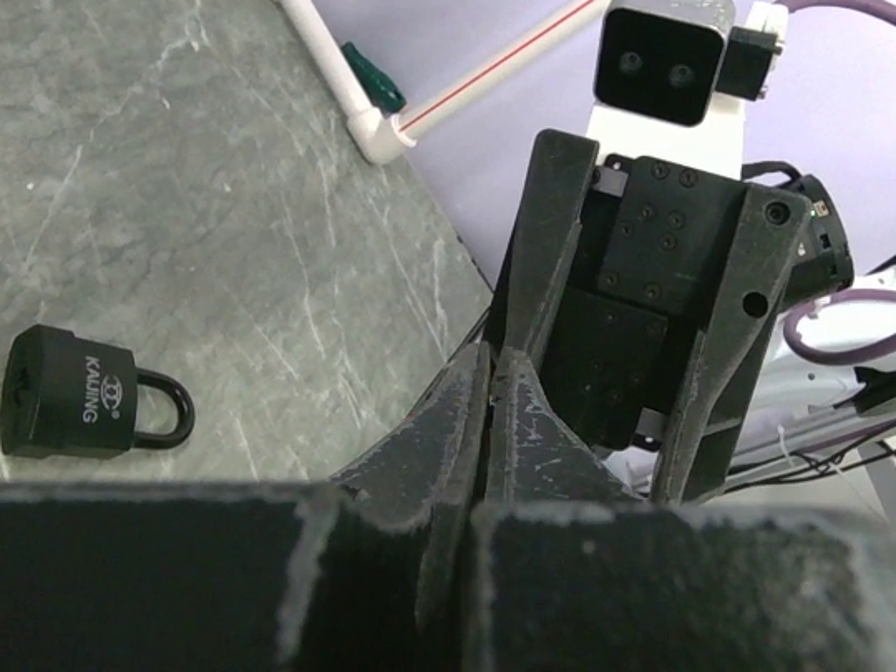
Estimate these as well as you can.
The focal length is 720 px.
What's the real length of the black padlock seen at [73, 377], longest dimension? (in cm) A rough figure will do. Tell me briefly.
Probably 8 cm.
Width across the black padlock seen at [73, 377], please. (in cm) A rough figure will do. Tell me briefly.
5 cm, roughly.
